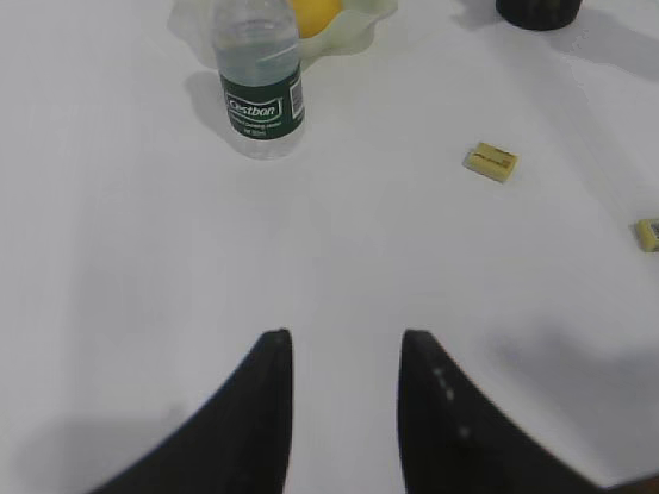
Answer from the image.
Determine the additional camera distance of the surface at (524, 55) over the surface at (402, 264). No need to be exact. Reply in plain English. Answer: The surface at (524, 55) is farther by 121 millimeters.
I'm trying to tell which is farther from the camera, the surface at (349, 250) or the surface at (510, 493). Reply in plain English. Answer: The surface at (349, 250) sits farther back.
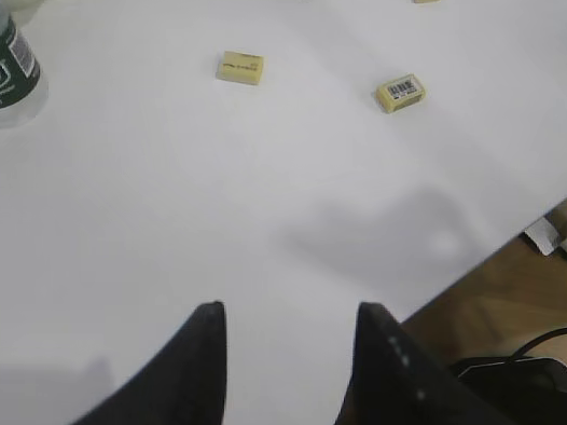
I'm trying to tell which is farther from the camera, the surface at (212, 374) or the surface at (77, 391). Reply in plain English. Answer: The surface at (77, 391) sits farther back.
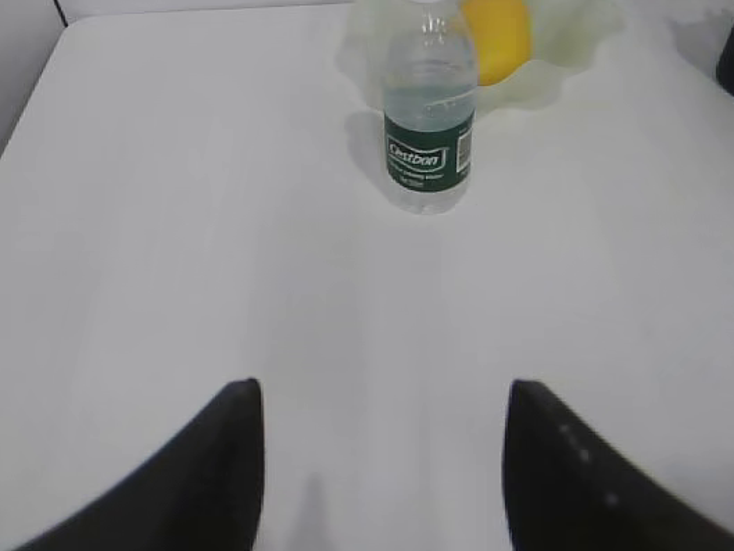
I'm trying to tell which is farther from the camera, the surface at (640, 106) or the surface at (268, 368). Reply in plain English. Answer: The surface at (640, 106) sits farther back.
